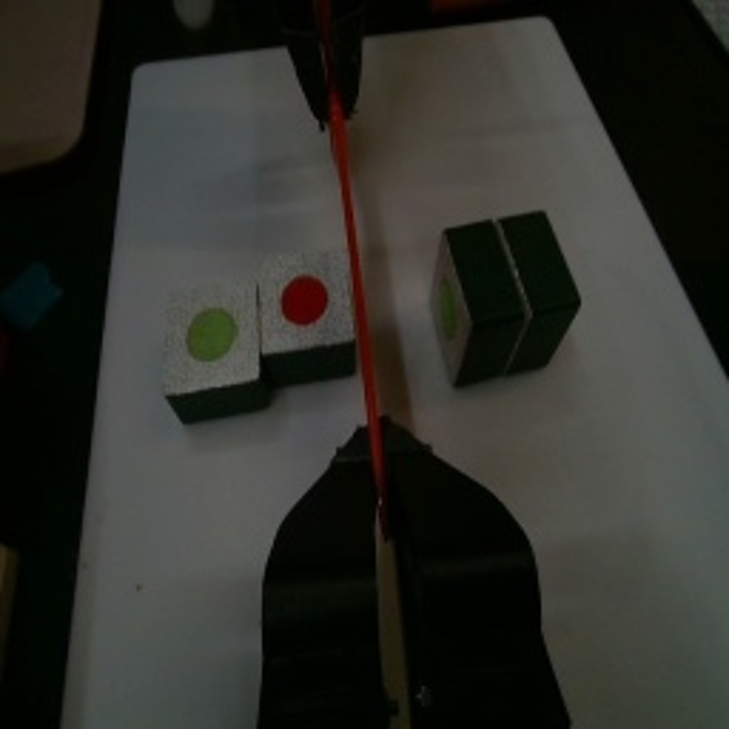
The estimated depth of the dark green double block at pixel <499, 294> from the camera is 5.9 inches.
The surface at <283, 314> is at a depth of 6.6 inches.
In this photo, of the surface at <280, 217> and the surface at <92, 471>, the one closer to the camera is the surface at <92, 471>.
The distance between the lens and the surface at <98, 232> is 8.3 inches.
